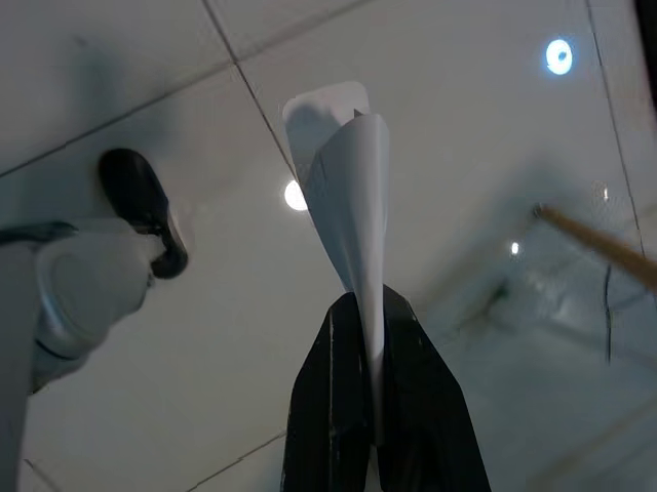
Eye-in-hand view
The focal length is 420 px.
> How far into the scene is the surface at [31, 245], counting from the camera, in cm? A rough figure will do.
approx. 23 cm
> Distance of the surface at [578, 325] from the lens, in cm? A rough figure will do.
approx. 87 cm
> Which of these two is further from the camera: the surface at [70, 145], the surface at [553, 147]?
the surface at [553, 147]
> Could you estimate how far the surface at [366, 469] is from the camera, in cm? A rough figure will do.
approx. 7 cm
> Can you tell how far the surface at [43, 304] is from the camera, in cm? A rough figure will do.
approx. 23 cm
